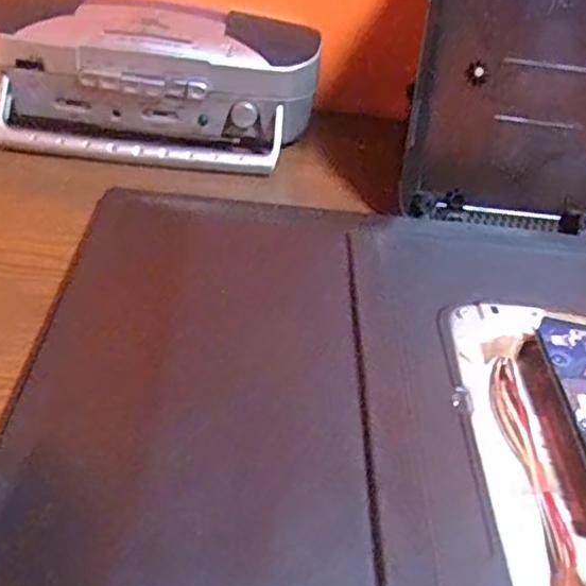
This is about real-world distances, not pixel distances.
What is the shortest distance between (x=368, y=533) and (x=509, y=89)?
1.303ft

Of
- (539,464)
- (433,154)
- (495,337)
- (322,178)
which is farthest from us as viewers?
(433,154)

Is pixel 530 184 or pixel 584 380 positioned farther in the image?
pixel 530 184

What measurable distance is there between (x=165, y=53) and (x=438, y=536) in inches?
16.17

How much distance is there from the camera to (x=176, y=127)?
1.853ft

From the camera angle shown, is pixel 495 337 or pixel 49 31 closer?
pixel 495 337

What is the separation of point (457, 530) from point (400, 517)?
0.95 inches

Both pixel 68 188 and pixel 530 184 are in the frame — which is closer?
pixel 68 188

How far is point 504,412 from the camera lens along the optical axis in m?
0.33

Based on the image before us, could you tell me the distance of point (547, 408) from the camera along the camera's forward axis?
0.34 metres

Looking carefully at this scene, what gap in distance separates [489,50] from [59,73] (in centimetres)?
33.3

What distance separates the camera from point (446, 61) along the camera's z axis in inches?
21.80

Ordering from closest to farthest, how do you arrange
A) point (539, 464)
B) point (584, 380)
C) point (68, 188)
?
1. point (539, 464)
2. point (584, 380)
3. point (68, 188)

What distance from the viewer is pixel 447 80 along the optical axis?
1.849 ft

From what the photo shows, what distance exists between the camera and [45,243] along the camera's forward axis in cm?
45.9

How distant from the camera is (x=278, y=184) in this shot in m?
0.56

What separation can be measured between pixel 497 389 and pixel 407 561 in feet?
0.37

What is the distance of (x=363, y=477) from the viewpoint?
29.1 cm

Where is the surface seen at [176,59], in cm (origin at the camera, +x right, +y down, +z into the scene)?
(-8.8, -17.8, 52.9)

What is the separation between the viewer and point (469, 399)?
1.096 feet

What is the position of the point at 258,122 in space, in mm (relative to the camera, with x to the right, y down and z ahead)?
(-28, -141, 568)

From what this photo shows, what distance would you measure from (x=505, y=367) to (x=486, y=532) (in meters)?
0.10

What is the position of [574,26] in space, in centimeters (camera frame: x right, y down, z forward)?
(21.4, -20.3, 50.8)
